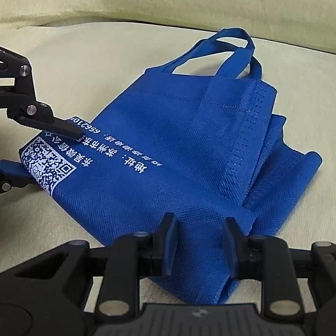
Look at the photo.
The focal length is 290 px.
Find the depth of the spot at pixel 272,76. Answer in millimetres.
322 millimetres.
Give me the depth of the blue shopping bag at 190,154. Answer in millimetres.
177 millimetres.
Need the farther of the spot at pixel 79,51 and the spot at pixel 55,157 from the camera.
The spot at pixel 79,51.
